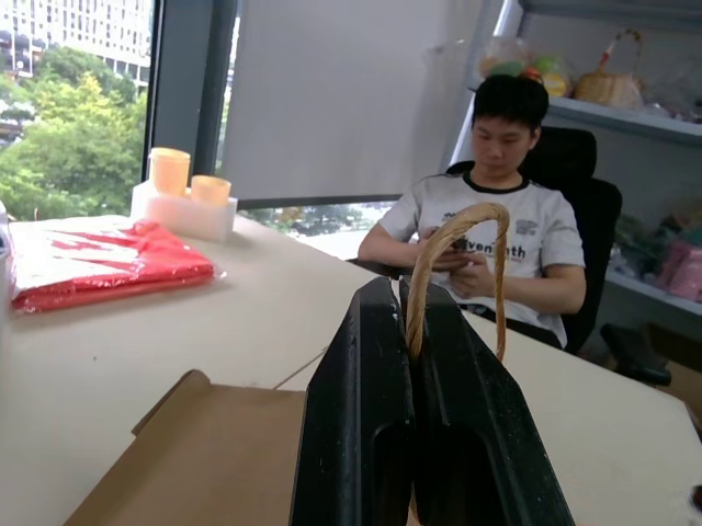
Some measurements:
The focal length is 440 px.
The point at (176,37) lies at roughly 101.6 centimetres from the camera.
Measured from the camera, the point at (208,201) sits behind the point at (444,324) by 61.6 centimetres.
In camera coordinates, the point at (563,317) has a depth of 111.5 centimetres.
